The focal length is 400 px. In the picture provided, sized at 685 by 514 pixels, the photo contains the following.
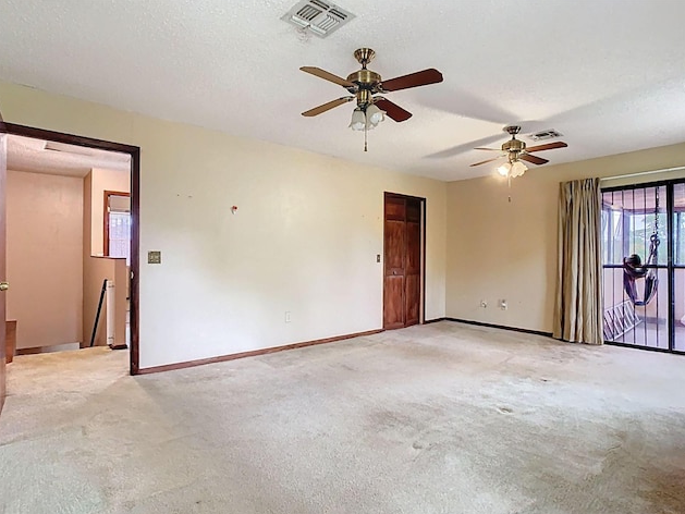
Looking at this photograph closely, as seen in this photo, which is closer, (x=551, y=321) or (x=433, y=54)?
(x=433, y=54)

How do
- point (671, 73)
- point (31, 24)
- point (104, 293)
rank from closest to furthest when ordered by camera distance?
point (31, 24) < point (671, 73) < point (104, 293)

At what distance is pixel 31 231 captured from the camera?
6399mm

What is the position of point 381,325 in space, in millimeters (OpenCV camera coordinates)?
(595, 1034, 6086)

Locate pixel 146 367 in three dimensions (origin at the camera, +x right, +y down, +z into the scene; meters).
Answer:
(-1.89, 1.07, 3.88)

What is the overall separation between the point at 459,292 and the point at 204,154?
477 cm

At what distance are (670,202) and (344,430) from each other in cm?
487

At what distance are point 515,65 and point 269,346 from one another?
3.73 m

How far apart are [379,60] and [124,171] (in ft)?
16.0

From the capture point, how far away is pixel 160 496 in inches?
76.1

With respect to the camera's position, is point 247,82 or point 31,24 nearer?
point 31,24

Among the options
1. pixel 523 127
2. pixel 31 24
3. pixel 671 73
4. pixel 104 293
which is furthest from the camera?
pixel 104 293

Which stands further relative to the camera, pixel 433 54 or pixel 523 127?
pixel 523 127

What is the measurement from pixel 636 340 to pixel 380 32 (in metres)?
5.13

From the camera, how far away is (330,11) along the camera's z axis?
214cm

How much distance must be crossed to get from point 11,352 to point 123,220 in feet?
8.27

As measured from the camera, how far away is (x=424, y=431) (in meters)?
2.66

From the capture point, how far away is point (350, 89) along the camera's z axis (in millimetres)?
2603

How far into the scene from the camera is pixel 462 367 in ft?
13.7

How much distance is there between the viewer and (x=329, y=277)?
539cm

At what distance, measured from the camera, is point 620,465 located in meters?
2.25

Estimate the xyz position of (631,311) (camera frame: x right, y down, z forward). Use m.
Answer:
(3.80, 0.73, 5.28)

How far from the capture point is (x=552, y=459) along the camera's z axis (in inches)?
91.2
